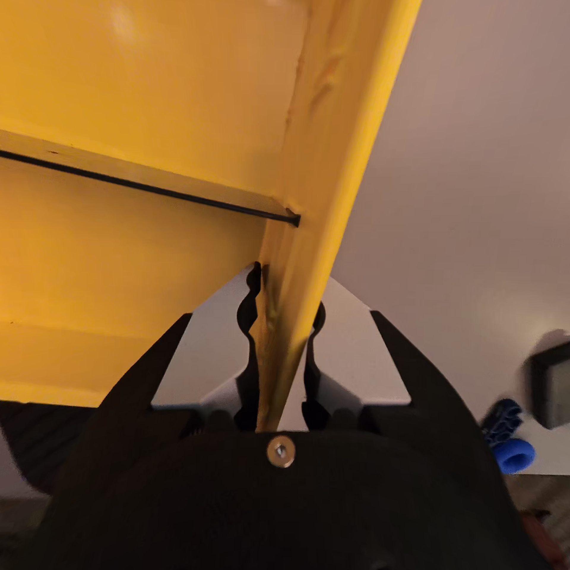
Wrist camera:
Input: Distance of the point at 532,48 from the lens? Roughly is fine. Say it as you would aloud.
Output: fourteen centimetres
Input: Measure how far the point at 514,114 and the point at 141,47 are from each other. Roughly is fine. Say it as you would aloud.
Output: twenty-two centimetres
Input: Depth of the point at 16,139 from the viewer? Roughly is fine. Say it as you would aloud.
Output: eleven centimetres
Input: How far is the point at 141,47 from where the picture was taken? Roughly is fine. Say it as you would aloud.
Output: twelve centimetres
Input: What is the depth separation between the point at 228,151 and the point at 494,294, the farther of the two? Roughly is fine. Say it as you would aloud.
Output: six centimetres
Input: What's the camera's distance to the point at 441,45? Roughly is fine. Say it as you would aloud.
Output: thirteen centimetres
